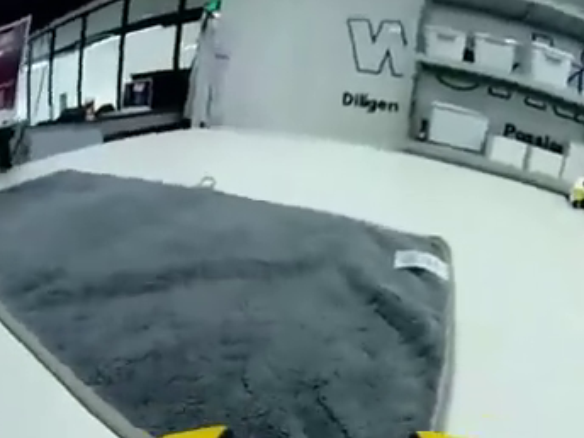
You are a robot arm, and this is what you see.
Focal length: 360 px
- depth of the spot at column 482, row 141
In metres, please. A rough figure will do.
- About 2.14 m from the camera.
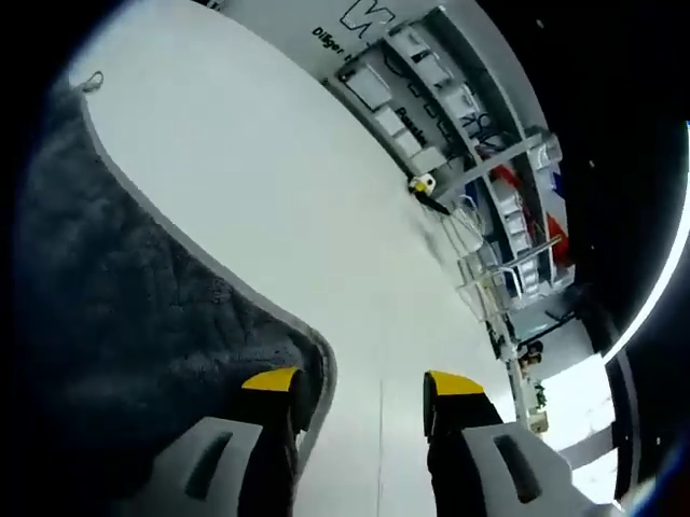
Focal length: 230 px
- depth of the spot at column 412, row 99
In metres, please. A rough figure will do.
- About 1.84 m from the camera.
